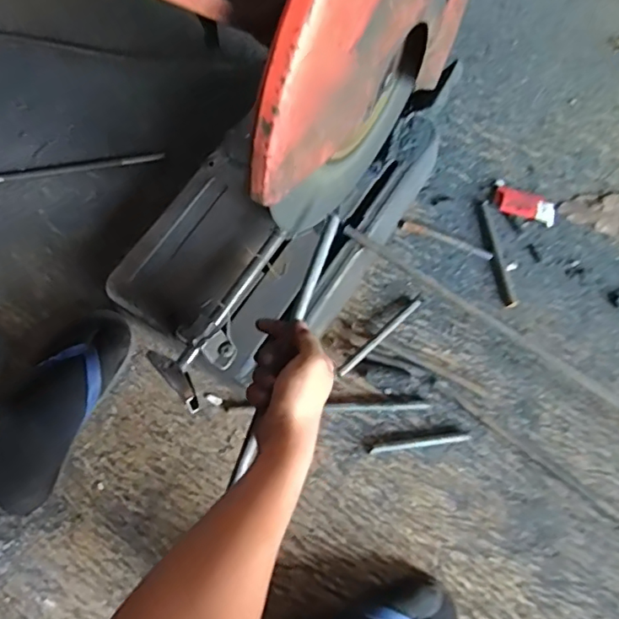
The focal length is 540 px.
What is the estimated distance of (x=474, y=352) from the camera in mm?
709

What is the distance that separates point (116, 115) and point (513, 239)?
24.42 inches

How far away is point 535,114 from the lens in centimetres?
83.8

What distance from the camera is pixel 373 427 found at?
26.67 inches

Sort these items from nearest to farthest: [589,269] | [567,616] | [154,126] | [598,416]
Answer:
[567,616]
[598,416]
[589,269]
[154,126]

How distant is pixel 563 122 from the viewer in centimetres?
83.2

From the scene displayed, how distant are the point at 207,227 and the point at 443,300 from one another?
1.089 ft

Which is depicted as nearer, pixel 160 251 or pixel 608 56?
pixel 160 251

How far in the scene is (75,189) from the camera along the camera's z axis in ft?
2.663

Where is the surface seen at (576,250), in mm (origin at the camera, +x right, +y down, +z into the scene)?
(373, -83, 757)

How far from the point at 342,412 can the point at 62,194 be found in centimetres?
52.5

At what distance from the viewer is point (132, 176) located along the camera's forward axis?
814 millimetres

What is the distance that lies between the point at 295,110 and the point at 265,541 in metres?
0.282

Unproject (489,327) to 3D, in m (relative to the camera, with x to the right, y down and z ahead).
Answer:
(0.239, 0.024, 0.720)

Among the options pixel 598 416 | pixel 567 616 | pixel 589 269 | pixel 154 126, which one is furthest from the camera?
pixel 154 126

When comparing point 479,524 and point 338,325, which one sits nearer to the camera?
point 479,524

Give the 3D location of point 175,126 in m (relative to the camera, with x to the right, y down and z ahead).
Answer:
(-0.201, -0.275, 0.814)

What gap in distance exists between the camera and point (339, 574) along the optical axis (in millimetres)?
626

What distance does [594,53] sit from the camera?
34.60 inches

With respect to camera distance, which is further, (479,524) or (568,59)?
(568,59)

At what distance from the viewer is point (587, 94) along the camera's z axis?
85.1cm

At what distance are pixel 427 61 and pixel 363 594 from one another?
574 mm

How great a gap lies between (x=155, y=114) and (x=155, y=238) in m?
0.239
